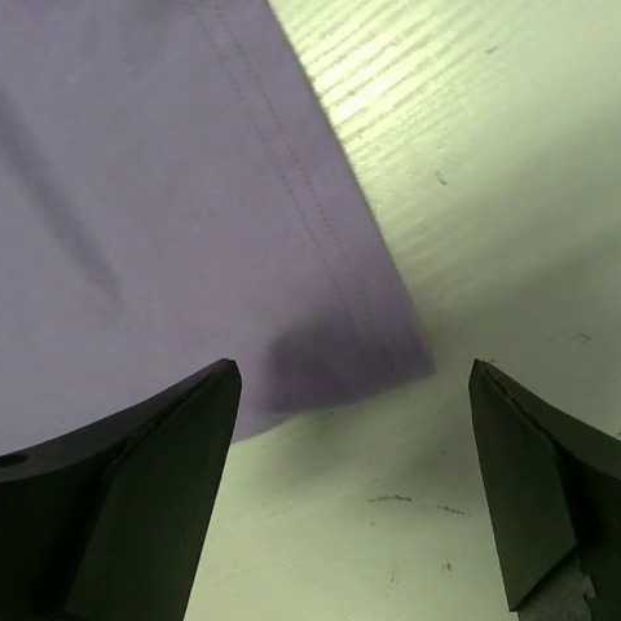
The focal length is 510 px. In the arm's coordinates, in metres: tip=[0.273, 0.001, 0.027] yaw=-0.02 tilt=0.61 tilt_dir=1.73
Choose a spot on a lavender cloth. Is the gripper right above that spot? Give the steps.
Lavender cloth: pixel (166, 219)
Going straight down, the gripper lands at: (364, 351)
Gap right in the picture ≈ -0.065 m
Gap up in the picture ≈ 0.042 m
Picture right, in the arm's axes = (cos(yaw), sin(yaw)) = (cos(-0.02), sin(-0.02)) = (1.000, -0.020)
Picture up, in the arm's axes = (-sin(yaw), cos(yaw)) = (0.020, 1.000)
Move = gap right × picture right + gap up × picture up = -0.065 × (1.000, -0.020) + 0.042 × (0.020, 1.000) = (-0.064, 0.043) m
Goal = tip + move = (0.273, 0.001) + (-0.064, 0.043) = (0.209, 0.044) m
Distance to move = √((-0.064)² + 0.043²) = 0.077 m
Lined up (within 0.02 m)? 0.077 ≥ 0.02, so no
